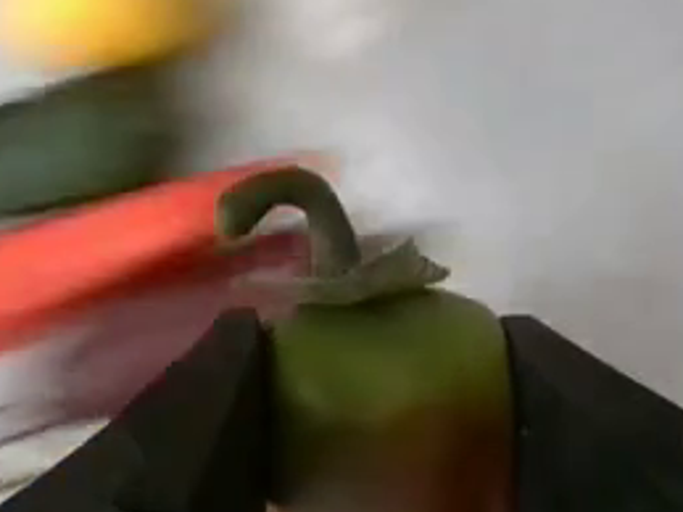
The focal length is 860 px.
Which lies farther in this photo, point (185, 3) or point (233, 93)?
point (233, 93)

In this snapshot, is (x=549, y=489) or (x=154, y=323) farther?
(x=154, y=323)

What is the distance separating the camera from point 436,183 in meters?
0.261

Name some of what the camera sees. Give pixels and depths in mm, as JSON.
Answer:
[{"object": "curled stem", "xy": [328, 220], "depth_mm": 131}, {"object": "red pepper", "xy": [375, 455], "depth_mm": 92}]

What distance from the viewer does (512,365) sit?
0.097 m

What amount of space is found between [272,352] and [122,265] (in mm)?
172

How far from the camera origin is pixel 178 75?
0.272 m

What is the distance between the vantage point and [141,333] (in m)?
0.248

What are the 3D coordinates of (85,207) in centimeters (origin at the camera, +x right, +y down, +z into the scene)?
(-8.2, -1.6, 26.8)

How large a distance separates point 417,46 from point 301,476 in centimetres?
19.5

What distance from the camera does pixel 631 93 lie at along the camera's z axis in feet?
0.806

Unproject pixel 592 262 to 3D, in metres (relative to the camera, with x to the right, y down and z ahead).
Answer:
(0.071, 0.002, 0.246)

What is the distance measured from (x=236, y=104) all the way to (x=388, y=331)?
19.9cm

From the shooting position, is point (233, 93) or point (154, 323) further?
point (233, 93)

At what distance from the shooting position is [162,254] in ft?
0.843

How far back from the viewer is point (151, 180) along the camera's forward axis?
0.268 metres

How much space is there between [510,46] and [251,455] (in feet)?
0.658

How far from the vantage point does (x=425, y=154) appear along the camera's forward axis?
26.3 centimetres
